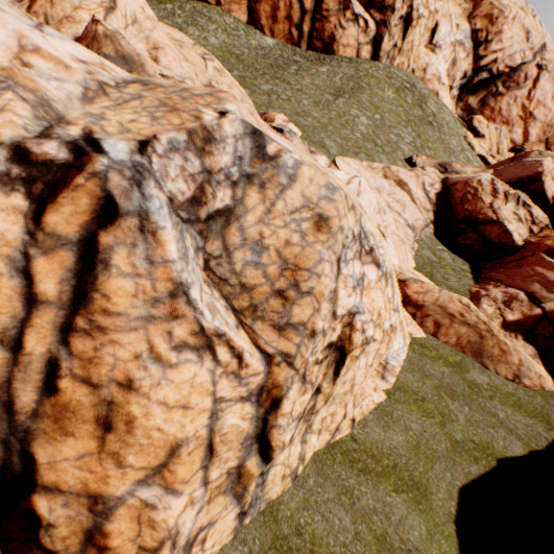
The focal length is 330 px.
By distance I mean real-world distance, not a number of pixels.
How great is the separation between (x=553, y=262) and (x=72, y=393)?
23.2 metres

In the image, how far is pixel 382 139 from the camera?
2863 cm

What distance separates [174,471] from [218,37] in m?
39.6

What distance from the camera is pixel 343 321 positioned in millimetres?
7526

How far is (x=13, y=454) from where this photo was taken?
200 inches

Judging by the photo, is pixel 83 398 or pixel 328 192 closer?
pixel 83 398

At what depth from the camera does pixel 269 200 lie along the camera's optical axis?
701 cm

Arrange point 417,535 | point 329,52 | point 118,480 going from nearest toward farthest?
point 118,480 < point 417,535 < point 329,52

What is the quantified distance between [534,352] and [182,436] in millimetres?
16330

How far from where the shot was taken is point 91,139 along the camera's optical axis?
17.8ft

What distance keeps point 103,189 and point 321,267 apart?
4.26 m

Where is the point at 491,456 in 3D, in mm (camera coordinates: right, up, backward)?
(6733, -5680, -10764)

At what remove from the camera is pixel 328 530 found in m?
7.78

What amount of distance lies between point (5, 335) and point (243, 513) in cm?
607

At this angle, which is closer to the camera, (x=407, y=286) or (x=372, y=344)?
(x=372, y=344)

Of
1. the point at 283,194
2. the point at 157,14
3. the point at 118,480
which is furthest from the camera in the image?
the point at 157,14

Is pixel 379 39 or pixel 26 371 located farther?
pixel 379 39

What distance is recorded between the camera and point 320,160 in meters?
14.7

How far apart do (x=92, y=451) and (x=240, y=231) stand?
185 inches

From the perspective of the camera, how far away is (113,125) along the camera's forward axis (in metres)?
5.84

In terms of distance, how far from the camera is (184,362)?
5.52m

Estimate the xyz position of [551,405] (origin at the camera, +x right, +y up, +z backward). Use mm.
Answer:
(10371, -4909, -13182)

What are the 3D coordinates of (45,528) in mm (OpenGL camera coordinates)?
(-3966, -4302, -5329)
